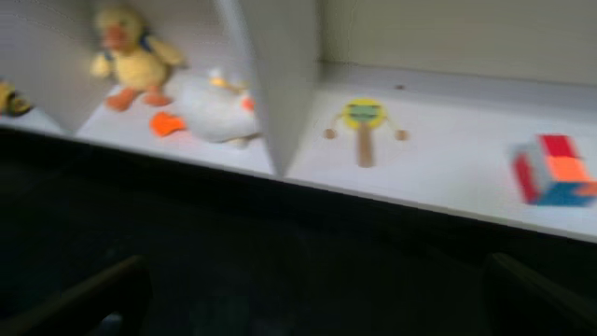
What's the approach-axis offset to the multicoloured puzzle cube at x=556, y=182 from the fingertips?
16.4 centimetres along the approach axis.
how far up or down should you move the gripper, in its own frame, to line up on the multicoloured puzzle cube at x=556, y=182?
Move 5.8 centimetres down.
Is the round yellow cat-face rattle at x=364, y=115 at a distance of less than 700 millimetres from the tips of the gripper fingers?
Yes.
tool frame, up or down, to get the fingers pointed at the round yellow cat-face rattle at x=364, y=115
The gripper should go down.
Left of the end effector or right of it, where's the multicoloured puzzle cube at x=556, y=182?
The answer is right.
